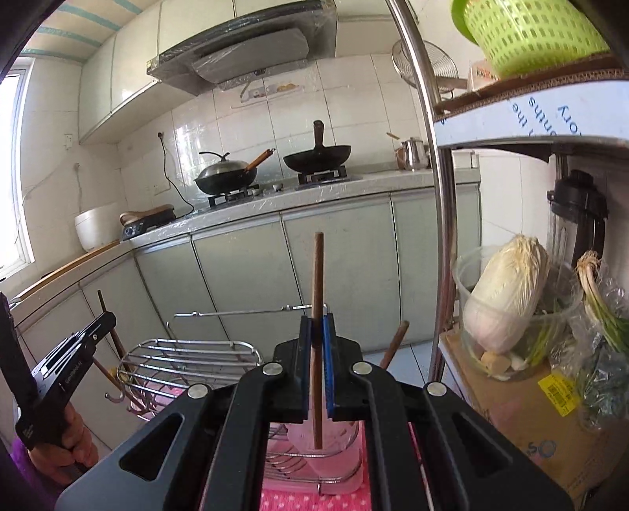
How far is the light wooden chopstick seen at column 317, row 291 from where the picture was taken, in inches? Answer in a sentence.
In camera coordinates, the light wooden chopstick seen at column 317, row 291 has a depth of 5.2 inches.

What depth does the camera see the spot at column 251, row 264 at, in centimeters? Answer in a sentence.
The range from the camera to the spot at column 251, row 264 is 92.1 centimeters.

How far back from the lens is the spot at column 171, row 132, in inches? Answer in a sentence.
The spot at column 171, row 132 is at a depth of 49.0 inches.

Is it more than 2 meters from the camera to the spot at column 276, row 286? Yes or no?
No

